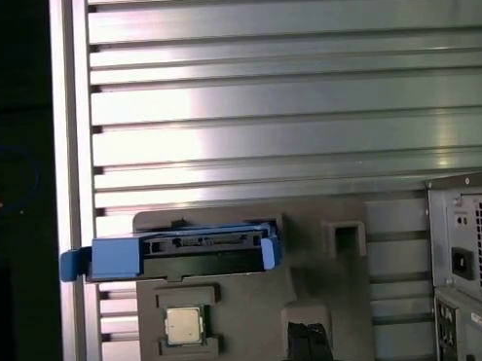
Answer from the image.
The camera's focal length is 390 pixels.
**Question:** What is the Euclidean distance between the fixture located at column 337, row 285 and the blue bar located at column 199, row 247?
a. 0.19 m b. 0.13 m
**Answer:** a

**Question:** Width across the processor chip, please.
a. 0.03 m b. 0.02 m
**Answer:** a

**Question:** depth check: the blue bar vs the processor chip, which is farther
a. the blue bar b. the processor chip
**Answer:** b

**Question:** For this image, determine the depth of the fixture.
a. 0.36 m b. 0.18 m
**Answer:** a

